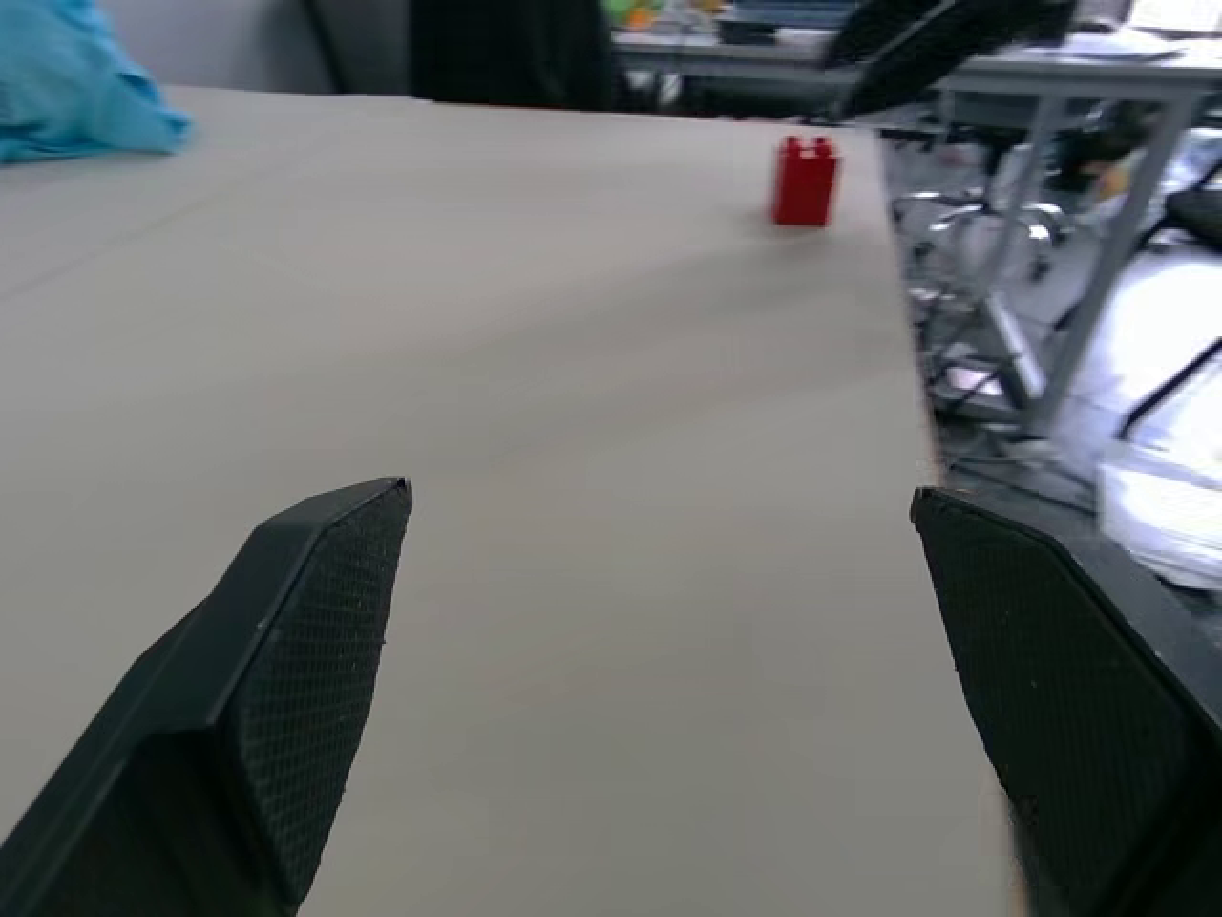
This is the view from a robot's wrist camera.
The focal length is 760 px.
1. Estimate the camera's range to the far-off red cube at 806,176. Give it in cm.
43.2 centimeters.
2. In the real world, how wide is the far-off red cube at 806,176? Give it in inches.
1.4 inches.
